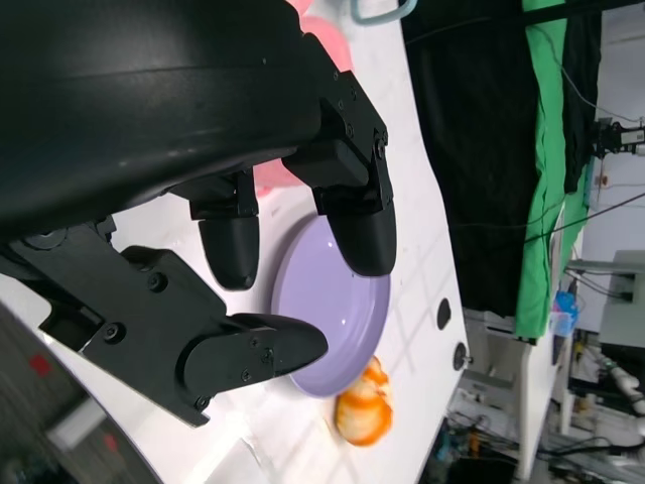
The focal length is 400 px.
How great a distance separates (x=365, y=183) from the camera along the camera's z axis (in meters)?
0.131

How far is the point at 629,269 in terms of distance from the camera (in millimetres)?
1402

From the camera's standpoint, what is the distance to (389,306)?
50.9cm

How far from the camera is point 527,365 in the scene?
1141 millimetres

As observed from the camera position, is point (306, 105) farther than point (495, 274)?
No

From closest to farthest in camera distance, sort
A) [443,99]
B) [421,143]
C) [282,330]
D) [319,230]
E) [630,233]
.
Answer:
1. [282,330]
2. [319,230]
3. [421,143]
4. [443,99]
5. [630,233]

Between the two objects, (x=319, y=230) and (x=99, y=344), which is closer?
(x=99, y=344)

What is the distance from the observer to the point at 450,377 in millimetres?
802

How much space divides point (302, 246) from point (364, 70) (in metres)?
0.221

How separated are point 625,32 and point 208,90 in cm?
208.2

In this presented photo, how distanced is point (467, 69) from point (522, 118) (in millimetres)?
151

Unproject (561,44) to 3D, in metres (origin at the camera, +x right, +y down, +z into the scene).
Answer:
(0.492, -0.416, 0.833)

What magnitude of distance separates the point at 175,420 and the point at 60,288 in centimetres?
27.4

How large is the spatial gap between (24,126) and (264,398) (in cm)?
36.7

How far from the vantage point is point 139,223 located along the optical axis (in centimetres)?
26.5

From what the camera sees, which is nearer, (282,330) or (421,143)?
(282,330)

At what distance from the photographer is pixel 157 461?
0.291 m

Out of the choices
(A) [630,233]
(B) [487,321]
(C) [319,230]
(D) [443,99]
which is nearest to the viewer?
(C) [319,230]

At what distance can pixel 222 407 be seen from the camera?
0.336m

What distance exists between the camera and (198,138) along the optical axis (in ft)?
0.210

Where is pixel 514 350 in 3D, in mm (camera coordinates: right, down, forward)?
(536, 312, 1143)

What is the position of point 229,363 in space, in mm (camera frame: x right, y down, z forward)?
(-24, 29, 95)
